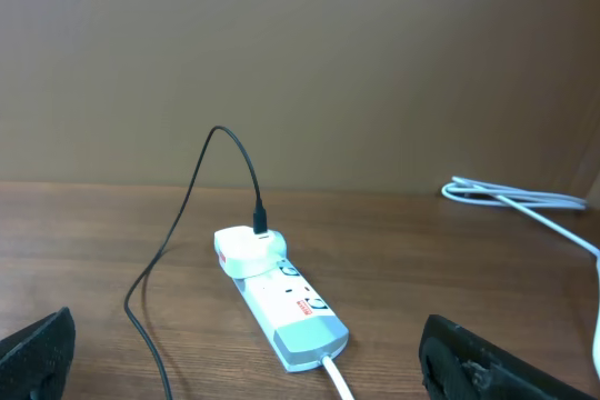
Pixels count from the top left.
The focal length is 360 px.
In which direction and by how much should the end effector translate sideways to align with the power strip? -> Right: 3.4 cm
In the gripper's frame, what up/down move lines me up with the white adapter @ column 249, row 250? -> Down: 13.0 cm
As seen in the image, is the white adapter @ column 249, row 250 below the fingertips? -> No
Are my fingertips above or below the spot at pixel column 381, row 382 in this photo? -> Above
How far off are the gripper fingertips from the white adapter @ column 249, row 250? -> 27.5 cm
